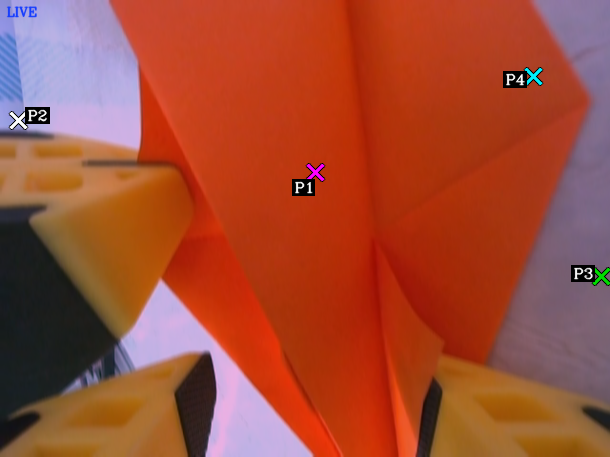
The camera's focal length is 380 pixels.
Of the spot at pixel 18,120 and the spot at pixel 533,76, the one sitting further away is the spot at pixel 18,120.
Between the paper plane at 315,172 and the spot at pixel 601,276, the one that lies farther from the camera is the paper plane at 315,172.
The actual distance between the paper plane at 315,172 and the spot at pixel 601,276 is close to 6.0 cm.
